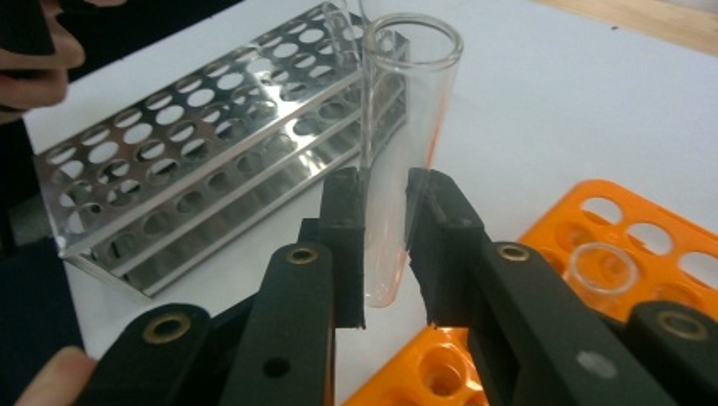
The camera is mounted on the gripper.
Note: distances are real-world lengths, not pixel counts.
The spot at pixel (561,16) and the spot at pixel (464,246) sit about 39 centimetres from each other.
The spot at pixel (464,246) is at a depth of 8 centimetres.
When the spot at pixel (288,256) and the spot at pixel (92,119) are compared by camera distance, the farther is the spot at pixel (92,119).
